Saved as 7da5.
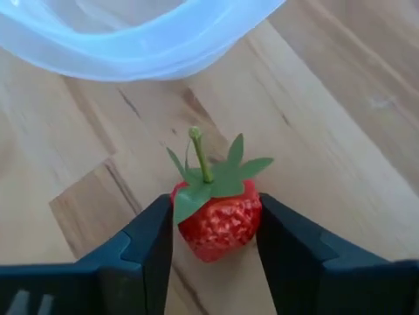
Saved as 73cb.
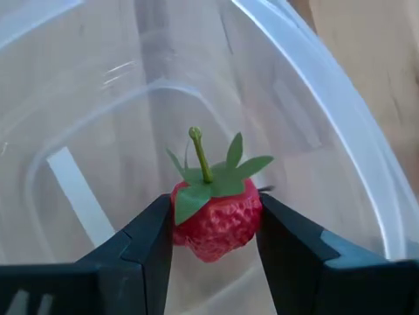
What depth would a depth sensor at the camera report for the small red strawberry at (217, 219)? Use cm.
9.0

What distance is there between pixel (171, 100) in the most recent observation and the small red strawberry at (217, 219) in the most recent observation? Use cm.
6.9

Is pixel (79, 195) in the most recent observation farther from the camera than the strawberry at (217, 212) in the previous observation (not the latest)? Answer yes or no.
yes

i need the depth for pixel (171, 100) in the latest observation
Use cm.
13.5

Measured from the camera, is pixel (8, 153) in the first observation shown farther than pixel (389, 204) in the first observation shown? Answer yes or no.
yes

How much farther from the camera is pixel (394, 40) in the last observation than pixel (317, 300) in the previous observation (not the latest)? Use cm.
7.4

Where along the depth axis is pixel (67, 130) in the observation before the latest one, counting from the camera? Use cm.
13.5

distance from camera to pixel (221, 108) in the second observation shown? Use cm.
13.5

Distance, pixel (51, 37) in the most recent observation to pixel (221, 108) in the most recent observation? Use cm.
9.5

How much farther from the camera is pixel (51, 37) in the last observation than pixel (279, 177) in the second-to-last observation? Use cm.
2.5

